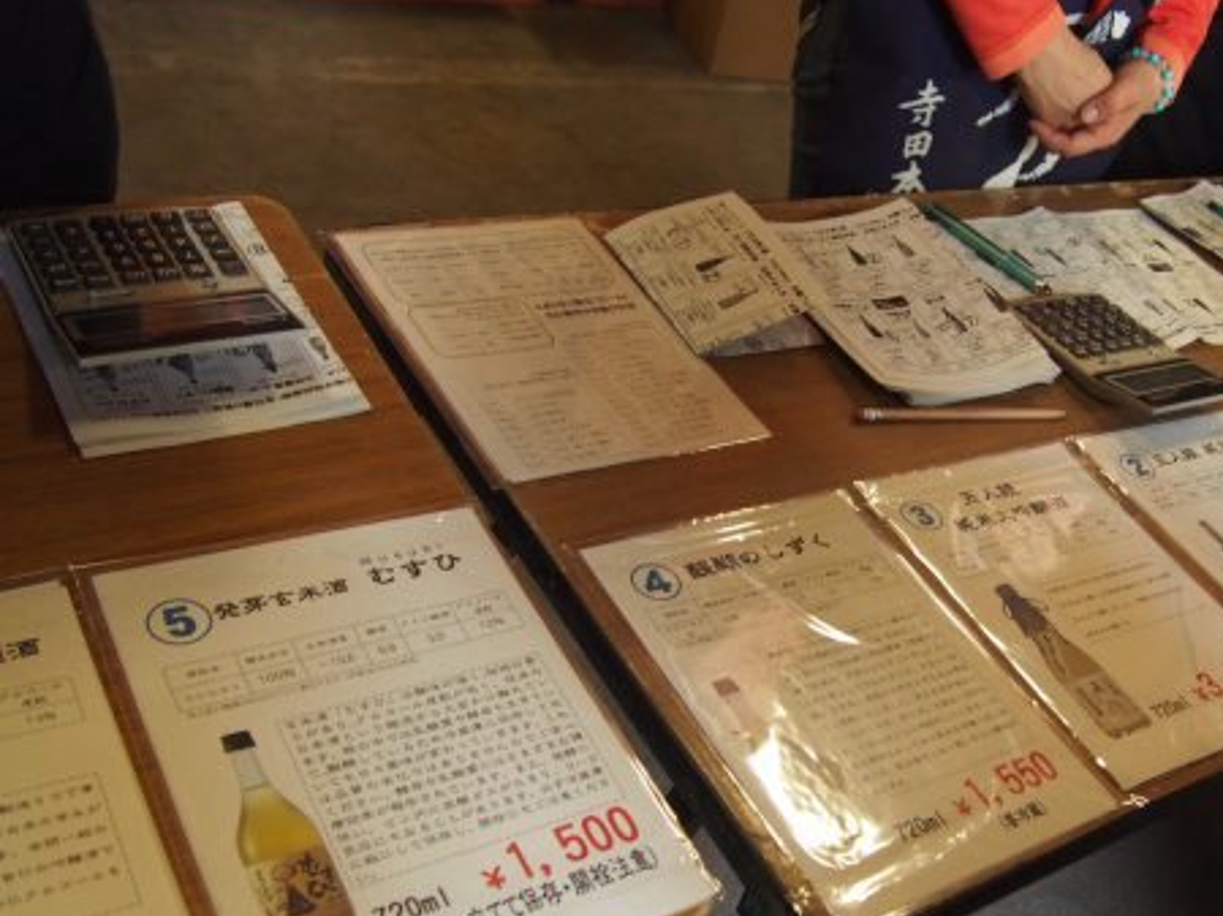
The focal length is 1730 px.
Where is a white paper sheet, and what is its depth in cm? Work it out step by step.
Location: (542, 343)
Endpoints: (341, 235), (765, 436)
Size in the image = √((765 − 341)² + (436 − 235)²) = 469 px
Physical size ≈ 31.3 cm
Distance from the camera = focal length × physical size ÷ size in the image = 1730 × 31.3 ÷ 469 = 115.5 cm
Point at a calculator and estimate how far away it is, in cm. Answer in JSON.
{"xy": [1121, 354], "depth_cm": 133.1}
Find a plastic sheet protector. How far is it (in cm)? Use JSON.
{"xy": [390, 770], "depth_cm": 84.2}
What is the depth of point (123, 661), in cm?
85.1
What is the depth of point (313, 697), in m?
0.862
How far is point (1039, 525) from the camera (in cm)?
115.8
